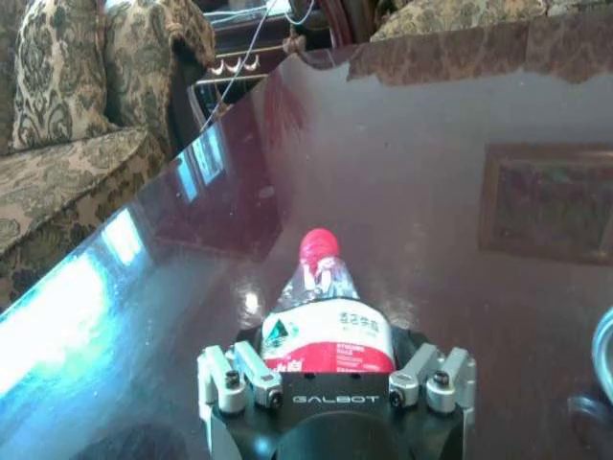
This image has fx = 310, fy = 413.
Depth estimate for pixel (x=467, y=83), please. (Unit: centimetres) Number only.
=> 50
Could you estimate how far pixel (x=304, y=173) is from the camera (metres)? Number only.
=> 0.41
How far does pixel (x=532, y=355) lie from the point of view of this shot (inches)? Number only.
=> 8
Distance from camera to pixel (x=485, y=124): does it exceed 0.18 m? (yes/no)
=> Yes
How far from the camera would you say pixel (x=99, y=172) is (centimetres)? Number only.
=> 80
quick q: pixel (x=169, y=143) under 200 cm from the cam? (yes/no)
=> Yes
